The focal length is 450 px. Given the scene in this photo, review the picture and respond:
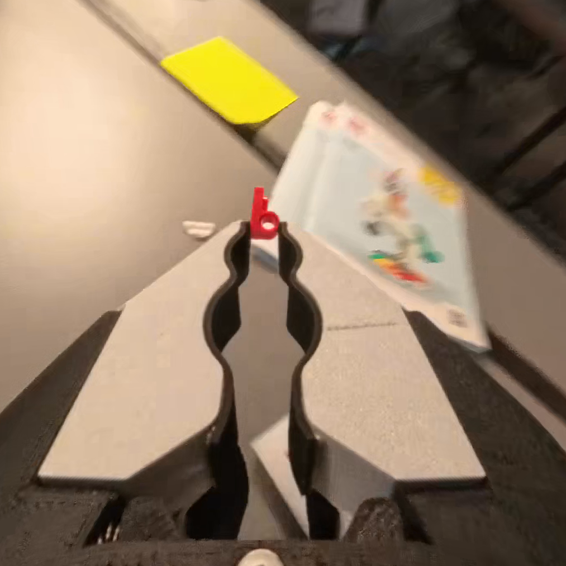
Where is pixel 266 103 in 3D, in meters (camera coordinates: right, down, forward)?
(-0.013, -0.133, 0.327)

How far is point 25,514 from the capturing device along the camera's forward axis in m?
0.06

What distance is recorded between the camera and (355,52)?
257.2 cm

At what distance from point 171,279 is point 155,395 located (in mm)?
35

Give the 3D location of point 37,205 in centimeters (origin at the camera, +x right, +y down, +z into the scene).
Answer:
(-11.0, -3.5, 19.5)

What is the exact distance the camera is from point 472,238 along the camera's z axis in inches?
14.01

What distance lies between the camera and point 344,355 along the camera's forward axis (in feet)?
0.28

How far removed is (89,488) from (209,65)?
0.32 meters

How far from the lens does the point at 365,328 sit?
3.65 inches

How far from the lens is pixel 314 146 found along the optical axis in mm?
312

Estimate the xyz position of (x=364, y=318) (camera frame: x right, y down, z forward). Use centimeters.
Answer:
(1.7, 0.7, 9.6)

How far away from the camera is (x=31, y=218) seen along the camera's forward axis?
0.19 meters

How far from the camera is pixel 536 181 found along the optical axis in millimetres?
2638

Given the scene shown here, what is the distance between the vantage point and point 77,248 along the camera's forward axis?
194mm
